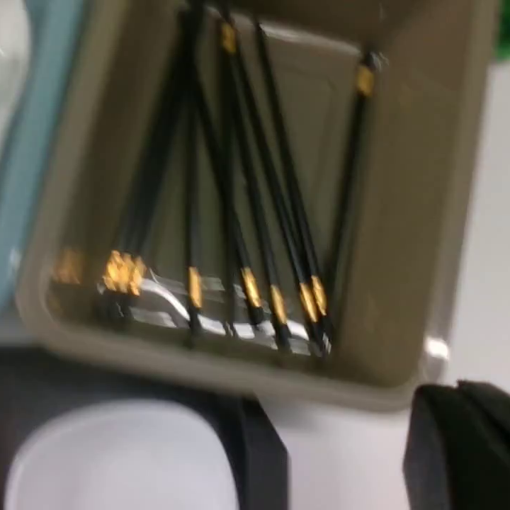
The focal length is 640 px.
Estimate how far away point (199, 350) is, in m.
0.399
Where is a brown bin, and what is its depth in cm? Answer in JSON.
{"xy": [432, 34], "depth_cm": 41.2}
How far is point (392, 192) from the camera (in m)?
0.408
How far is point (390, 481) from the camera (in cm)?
40.8
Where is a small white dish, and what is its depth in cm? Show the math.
Pixel: (130, 455)
Endpoints: (17, 455), (225, 455)
Size in the image = 225 - 17 = 208 px
Physical size ≈ 12.1 cm
Depth = focal length × physical size / size in the image = 640 × 12.1 / 208 = 37.2 cm
